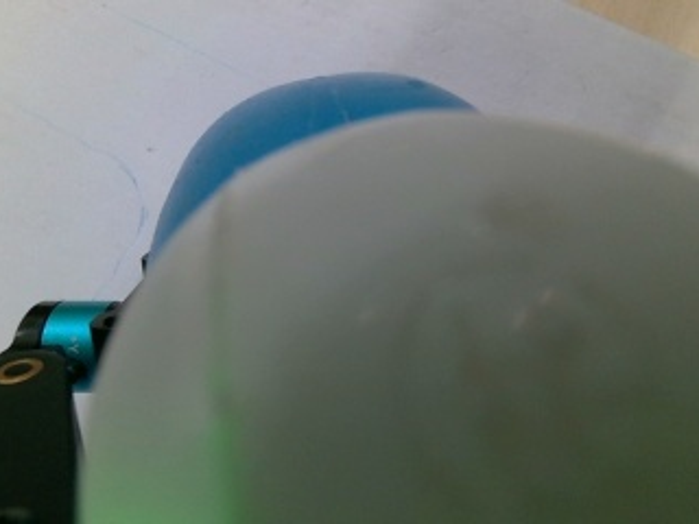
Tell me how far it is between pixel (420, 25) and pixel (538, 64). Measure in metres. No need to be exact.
I get 0.06 metres.
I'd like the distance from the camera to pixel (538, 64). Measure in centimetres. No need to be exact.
Maybe 24 centimetres.
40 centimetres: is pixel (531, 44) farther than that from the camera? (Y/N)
N.
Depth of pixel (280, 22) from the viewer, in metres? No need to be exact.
I'd estimate 0.24 metres.
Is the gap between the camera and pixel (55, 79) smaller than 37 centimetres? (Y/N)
Y.
